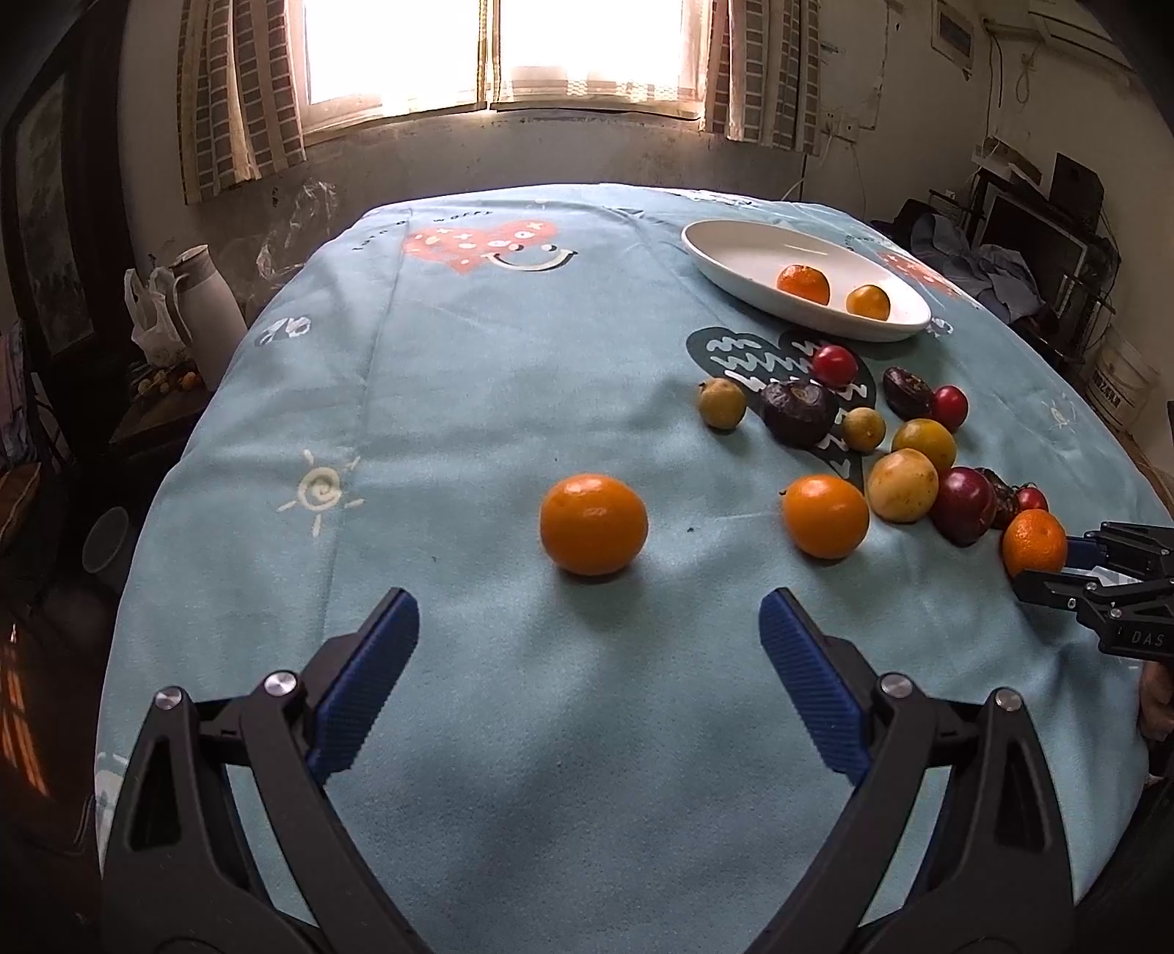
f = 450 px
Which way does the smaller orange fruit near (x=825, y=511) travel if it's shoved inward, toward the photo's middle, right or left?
Left
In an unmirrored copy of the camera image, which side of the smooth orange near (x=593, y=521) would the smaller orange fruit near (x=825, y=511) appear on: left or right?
Right
